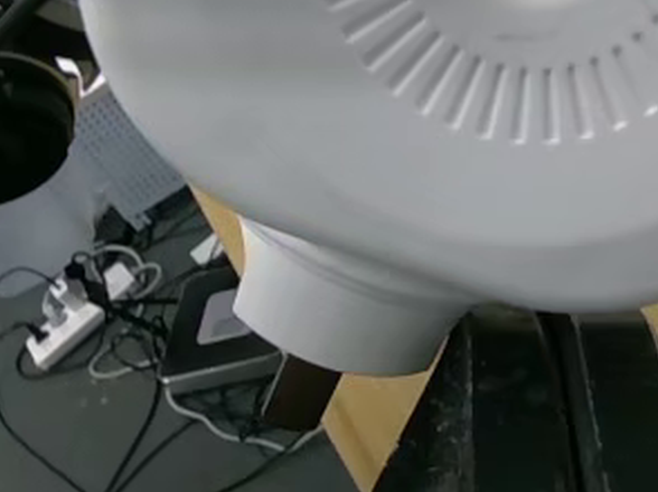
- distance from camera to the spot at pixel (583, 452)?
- ~2.5 inches.
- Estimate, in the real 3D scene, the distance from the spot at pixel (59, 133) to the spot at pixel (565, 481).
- ~10.9 inches.
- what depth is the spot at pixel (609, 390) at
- ~2.7 inches.
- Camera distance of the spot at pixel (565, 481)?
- ~2.4 inches.
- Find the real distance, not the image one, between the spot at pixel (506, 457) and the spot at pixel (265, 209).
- ~1.0 inches.
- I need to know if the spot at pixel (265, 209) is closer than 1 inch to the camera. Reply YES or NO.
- NO.
